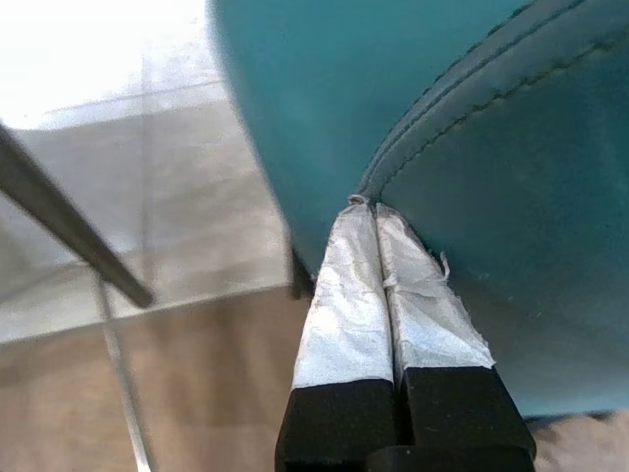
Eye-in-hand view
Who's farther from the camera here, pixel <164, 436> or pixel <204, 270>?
Pixel <204, 270>.
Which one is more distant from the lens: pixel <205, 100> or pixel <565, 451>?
Pixel <205, 100>.
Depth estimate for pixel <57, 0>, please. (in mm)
1408 millimetres.
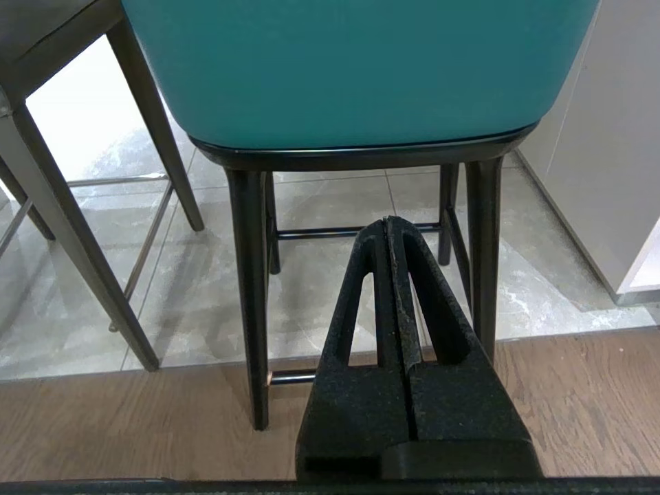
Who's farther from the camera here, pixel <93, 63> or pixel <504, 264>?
Pixel <93, 63>.
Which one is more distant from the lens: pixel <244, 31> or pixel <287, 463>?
Pixel <287, 463>.
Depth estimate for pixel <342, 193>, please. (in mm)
1263 millimetres.
